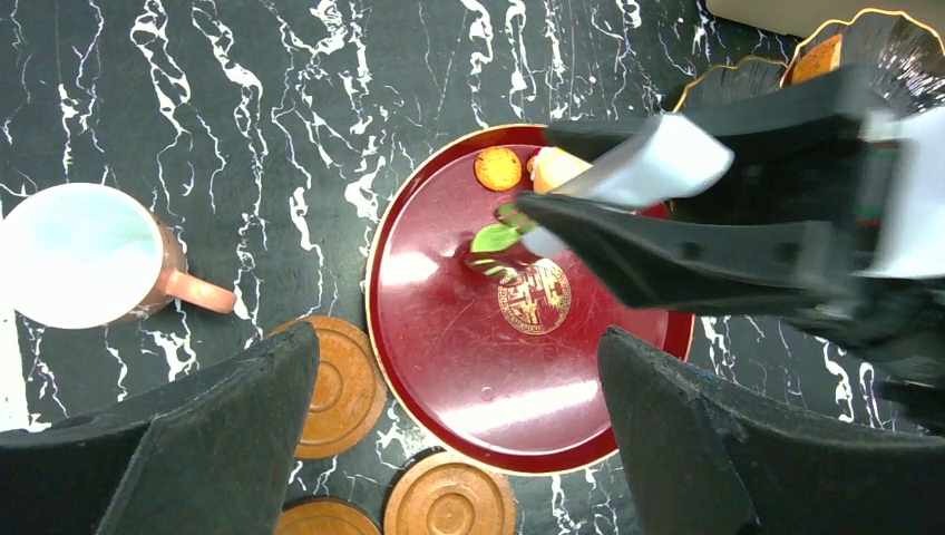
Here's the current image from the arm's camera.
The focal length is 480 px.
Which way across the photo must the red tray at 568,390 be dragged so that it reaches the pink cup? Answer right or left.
left

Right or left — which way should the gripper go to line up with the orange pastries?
right

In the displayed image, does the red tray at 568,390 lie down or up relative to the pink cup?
down

